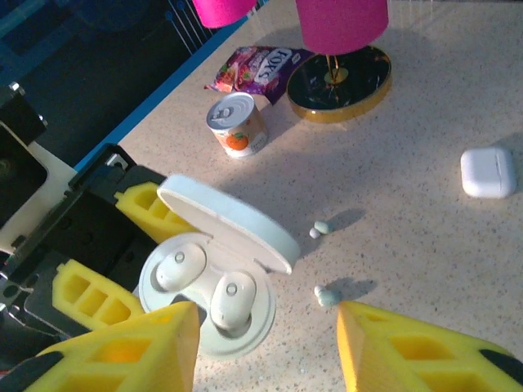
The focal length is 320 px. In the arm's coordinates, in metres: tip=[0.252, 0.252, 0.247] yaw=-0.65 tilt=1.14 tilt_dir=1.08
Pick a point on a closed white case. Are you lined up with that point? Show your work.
Closed white case: at (487, 171)
Going straight down, the gripper lands: below the picture
Gap right in the picture ≈ 0.159 m
Gap up in the picture ≈ 0.182 m
Picture right, in the arm's axes = (cos(yaw), sin(yaw)) = (cos(-0.65), sin(-0.65)) = (0.796, -0.605)
Picture up, in the arm's axes = (-sin(yaw), cos(yaw)) = (0.605, 0.796)
Move = gap right × picture right + gap up × picture up = 0.159 × (0.796, -0.605) + 0.182 × (0.605, 0.796) = (0.237, 0.049) m
Goal = tip + move = (0.252, 0.252) + (0.237, 0.049) = (0.489, 0.301) m
Distance to move = √(0.237² + 0.049²) = 0.242 m
Lined up (within 0.02 m)? 0.242 ≥ 0.02, so no
